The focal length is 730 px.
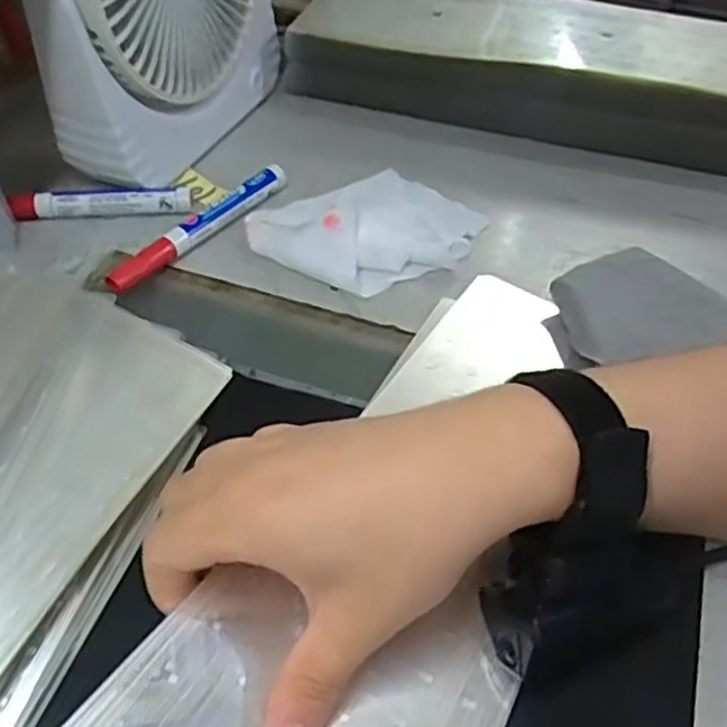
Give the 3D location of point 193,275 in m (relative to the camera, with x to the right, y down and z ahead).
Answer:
(-0.102, -0.053, 0.436)

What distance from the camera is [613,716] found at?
25.9 centimetres

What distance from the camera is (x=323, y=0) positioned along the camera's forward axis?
573mm

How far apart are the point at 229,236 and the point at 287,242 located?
0.048 meters

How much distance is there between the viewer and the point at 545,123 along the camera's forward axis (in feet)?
1.719

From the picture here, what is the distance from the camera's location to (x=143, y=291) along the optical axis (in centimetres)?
42.4

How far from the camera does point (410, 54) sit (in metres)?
0.516

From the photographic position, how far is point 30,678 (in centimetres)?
26.4

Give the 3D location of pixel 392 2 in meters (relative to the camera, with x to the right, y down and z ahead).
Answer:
(0.022, -0.279, 0.564)

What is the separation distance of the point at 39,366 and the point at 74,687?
133mm

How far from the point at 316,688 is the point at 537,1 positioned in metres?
0.510

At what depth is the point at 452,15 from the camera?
55.3 cm

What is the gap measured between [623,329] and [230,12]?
0.342m

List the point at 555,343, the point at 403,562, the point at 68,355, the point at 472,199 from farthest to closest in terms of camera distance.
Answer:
the point at 472,199, the point at 555,343, the point at 68,355, the point at 403,562

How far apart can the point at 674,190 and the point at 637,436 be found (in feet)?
1.039

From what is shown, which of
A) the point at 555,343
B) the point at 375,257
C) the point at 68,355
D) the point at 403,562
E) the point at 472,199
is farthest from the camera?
the point at 472,199

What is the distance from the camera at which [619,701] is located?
0.857 feet

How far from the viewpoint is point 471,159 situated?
0.521 m

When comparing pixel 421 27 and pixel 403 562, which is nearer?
pixel 403 562

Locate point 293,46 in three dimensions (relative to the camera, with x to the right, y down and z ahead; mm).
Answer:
(-53, -240, 552)

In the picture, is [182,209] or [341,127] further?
[341,127]

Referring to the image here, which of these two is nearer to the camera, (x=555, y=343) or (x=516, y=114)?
(x=555, y=343)

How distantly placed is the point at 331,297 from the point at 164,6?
0.211 m
